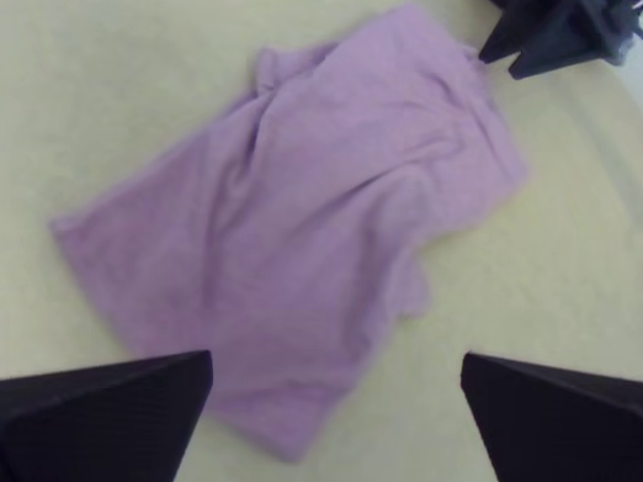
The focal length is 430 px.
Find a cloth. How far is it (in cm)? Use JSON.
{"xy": [243, 253], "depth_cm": 22.5}
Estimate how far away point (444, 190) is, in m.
0.298
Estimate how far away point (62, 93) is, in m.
0.209
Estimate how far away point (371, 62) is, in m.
0.294
